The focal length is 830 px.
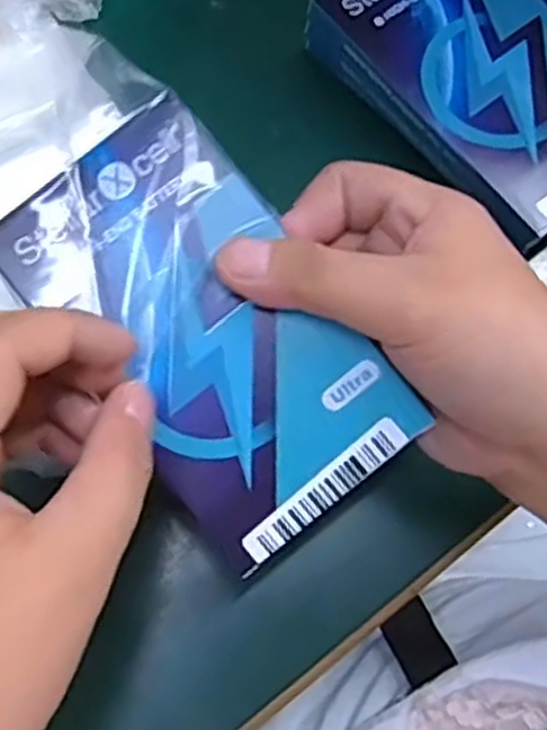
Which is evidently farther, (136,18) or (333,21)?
(136,18)

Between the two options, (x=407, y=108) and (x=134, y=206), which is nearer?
(x=134, y=206)

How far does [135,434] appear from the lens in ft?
0.756

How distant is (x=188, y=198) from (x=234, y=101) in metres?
0.126

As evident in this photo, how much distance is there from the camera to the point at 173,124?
0.847 ft

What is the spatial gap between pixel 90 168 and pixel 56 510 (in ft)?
0.358

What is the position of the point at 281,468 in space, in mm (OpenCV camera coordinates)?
(2, 31, 259)

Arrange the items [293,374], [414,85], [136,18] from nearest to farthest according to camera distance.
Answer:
[293,374] < [414,85] < [136,18]

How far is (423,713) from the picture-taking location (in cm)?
32.0

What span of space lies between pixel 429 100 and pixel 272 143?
6.7 centimetres

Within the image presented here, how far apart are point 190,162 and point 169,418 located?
80mm

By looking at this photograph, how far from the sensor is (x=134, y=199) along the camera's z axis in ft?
0.838

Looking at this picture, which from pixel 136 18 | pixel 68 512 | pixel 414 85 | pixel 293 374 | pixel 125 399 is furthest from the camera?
pixel 136 18

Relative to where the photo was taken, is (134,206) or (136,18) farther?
(136,18)

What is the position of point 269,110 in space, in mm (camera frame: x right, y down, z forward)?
(-2, -112, 362)

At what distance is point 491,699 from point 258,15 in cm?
30.3

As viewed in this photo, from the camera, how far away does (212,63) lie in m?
0.372

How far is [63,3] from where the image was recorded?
0.335 metres

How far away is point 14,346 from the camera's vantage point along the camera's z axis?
20.2 centimetres

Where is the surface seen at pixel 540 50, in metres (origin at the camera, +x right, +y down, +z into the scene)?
(0.107, -0.127, 0.339)

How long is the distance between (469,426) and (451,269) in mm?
47

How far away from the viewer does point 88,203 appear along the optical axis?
253mm

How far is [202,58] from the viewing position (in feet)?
1.221
